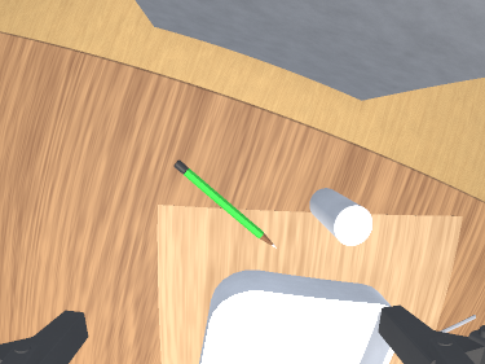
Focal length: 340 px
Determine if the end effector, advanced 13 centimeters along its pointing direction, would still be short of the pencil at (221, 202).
yes
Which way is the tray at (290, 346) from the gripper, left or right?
right
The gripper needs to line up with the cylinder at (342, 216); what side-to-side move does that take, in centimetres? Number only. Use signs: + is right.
7.9
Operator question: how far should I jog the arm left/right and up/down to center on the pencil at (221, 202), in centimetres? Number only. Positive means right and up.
-0.8, 0.8
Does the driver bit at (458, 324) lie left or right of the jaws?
right
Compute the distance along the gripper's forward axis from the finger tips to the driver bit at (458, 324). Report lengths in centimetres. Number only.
22.3
